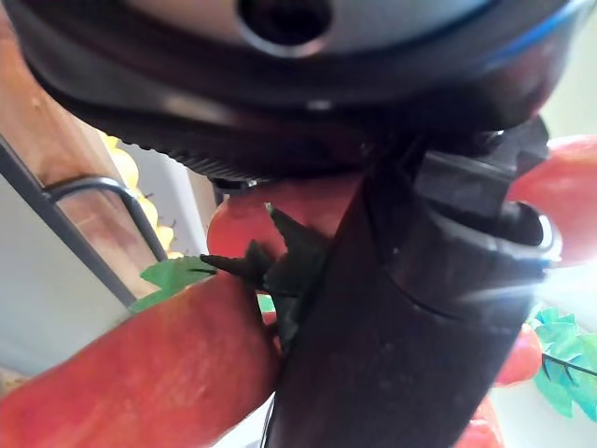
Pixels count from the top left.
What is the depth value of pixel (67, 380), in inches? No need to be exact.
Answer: About 2 in.
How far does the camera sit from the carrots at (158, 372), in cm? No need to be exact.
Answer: About 5 cm.
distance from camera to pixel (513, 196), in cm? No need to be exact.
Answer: About 6 cm.
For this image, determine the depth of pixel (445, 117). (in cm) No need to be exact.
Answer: About 5 cm.
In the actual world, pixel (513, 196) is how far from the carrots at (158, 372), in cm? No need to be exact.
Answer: About 8 cm.
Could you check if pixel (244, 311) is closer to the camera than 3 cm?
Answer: No.
